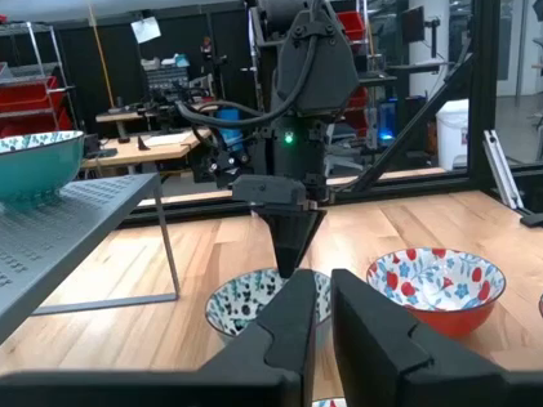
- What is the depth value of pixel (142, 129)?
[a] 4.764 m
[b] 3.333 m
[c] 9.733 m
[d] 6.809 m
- a
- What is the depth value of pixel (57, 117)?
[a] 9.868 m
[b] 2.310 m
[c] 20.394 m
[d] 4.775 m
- d
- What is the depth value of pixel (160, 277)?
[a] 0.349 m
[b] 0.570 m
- b
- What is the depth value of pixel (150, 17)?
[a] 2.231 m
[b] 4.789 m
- b
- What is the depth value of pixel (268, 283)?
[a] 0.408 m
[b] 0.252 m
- a
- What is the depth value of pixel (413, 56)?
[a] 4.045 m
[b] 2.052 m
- a
